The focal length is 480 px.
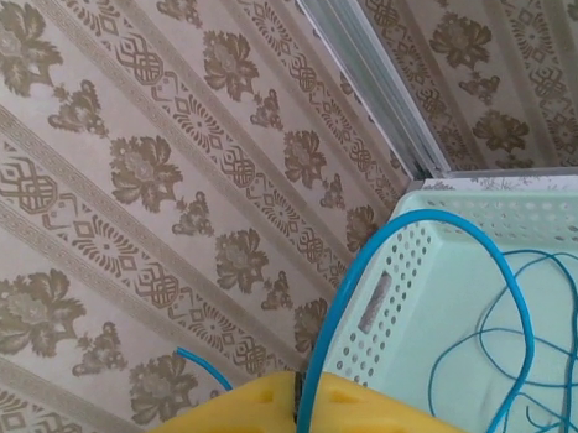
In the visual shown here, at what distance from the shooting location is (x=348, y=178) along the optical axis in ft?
1.972

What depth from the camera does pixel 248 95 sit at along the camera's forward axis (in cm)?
49.0

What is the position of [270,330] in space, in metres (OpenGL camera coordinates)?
(-0.020, -0.123, -0.519)

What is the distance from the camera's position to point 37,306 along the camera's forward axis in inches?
14.18

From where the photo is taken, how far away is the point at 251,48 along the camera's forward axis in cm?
49.1

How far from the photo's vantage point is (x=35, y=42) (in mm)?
353

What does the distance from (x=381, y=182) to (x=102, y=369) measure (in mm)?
414

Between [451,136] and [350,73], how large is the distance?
16.5cm

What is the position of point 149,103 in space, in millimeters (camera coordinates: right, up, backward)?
(-121, 98, -417)

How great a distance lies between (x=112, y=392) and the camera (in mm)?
401

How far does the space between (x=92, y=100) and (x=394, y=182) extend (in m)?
0.419

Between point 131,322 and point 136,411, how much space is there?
7.9 centimetres

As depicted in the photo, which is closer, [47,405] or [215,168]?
[47,405]

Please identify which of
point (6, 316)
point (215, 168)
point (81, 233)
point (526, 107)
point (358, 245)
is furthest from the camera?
point (358, 245)

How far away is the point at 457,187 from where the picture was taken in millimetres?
603

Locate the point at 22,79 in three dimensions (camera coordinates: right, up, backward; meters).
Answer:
(-0.193, 0.099, -0.348)

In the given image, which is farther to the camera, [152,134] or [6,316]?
[152,134]

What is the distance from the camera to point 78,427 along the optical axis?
383mm

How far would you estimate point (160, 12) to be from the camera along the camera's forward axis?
42.0 centimetres

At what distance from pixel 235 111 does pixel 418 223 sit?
0.756 ft

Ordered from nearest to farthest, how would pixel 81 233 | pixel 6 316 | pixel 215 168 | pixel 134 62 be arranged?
pixel 6 316
pixel 81 233
pixel 134 62
pixel 215 168

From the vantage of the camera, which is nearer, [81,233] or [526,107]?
[81,233]

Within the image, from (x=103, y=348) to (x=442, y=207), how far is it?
35.6 centimetres
